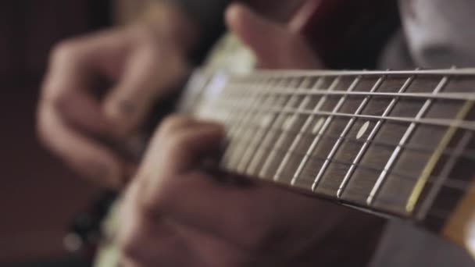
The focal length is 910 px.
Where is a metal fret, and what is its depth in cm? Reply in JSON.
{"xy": [402, 144], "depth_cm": 25.7}
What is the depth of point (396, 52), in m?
0.38
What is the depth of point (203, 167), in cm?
38.1
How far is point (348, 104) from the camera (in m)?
0.29
